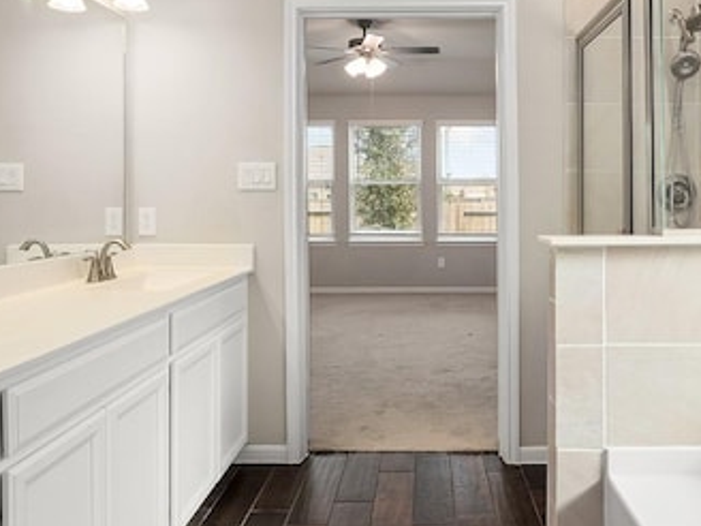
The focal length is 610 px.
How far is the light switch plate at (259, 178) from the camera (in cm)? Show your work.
Edge pixels: (236, 176), (276, 176)
Real size ≈ 17.7 cm
Size in pixels = 276 − 236 = 40 px
Distance = focal length × real size / size in pixels = 610 × 17.7 / 40 = 269.9 cm
